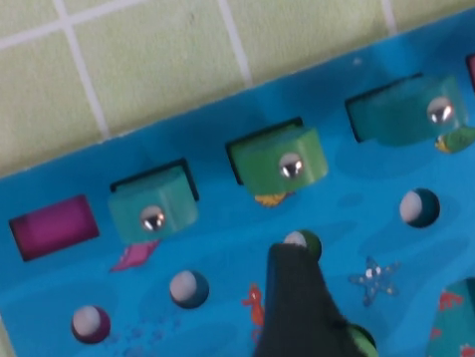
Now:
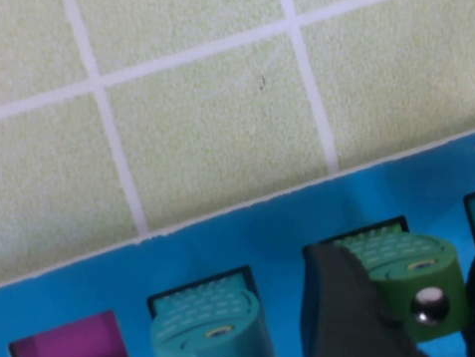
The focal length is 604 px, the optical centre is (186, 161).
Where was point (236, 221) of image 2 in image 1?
[174, 123]
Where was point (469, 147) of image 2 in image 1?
[348, 62]
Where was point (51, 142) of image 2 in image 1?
[33, 68]
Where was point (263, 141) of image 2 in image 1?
[194, 63]
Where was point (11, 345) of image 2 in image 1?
[10, 222]
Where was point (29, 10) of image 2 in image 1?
out of view
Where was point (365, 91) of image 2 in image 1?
[270, 22]
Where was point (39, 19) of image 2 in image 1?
out of view
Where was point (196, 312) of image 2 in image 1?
[141, 184]
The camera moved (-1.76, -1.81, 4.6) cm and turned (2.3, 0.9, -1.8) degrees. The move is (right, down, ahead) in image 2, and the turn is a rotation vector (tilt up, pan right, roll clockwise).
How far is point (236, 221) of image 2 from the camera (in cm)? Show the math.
Match in image 1: (174, 123)
Lens distortion: small
Without the rotation = (174, 123) rotated by (-2.3, -0.9, 1.8) degrees = (165, 147)
Disparity in y = 147 - 221 = -74 px
Pixels from centre = 147 - 161 = -14 px
Depth = (focal length * move down - pixels from centre * move ahead) / disparity = (604 * (-1.81) - (-14) * 4.6) / (-74) = (-1093.24 - (-64.4)) / (-74) = -1028.84 / (-74) = 13.9 cm
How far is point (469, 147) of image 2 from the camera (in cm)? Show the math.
Match in image 1: (348, 62)
Lens distortion: small
Without the rotation = (348, 62) rotated by (-2.3, -0.9, 1.8) degrees = (340, 92)
Disparity in x = 340 - 469 = -129 px
Pixels from centre = 340 - 186 = 154 px
Depth = (focal length * move right - pixels from centre * move ahead) / disparity = (604 * (-1.76) - 154 * 4.6) / (-129) = (-1063.04 - 708.4) / (-129) = -1771.44 / (-129) = 13.7 cm
